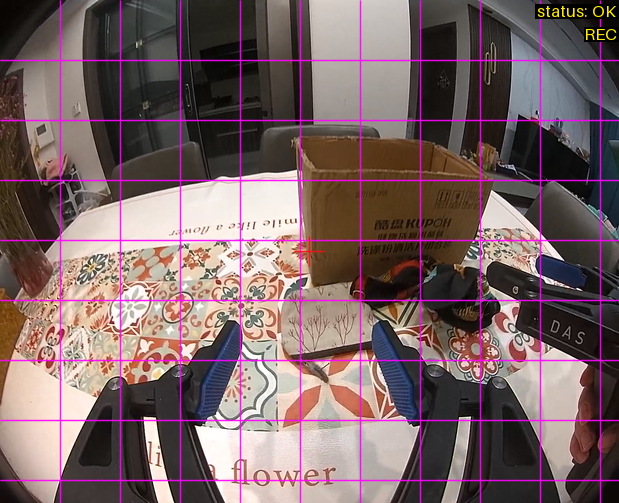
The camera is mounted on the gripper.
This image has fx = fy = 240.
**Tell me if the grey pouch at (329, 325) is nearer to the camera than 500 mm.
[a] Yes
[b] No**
a

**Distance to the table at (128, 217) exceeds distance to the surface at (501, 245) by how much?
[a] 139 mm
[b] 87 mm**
a

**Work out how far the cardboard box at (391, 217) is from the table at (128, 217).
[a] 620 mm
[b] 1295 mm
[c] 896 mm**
a

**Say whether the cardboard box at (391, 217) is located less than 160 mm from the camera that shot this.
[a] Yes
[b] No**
b

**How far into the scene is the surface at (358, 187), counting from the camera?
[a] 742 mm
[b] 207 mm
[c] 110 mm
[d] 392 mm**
b

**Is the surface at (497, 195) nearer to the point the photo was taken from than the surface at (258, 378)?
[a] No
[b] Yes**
a

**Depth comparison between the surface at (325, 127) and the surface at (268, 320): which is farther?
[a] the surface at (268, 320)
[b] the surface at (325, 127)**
b

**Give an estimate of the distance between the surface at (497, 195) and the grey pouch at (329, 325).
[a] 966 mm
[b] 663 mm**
b

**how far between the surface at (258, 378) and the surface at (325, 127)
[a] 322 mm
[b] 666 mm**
b

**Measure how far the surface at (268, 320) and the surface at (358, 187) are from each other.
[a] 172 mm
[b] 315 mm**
a

